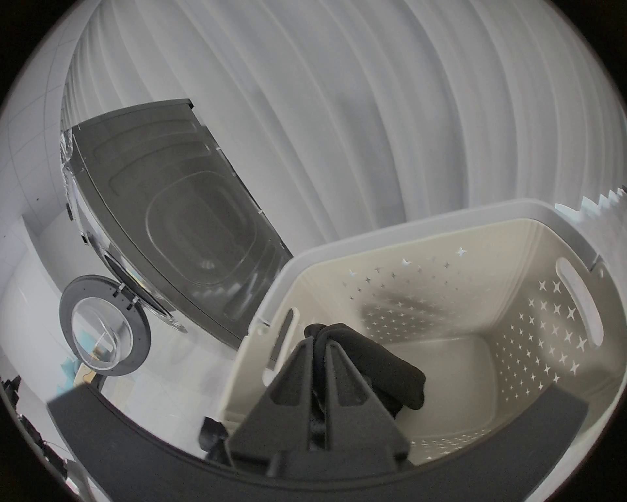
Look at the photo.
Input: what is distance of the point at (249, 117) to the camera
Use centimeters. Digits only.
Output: 42.1
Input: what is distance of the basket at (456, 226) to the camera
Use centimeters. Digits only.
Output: 17.0
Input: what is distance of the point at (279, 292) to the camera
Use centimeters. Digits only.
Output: 23.1
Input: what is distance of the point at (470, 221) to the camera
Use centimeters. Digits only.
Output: 16.1
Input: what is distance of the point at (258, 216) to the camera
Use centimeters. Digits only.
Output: 54.8
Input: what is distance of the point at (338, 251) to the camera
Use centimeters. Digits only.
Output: 24.2
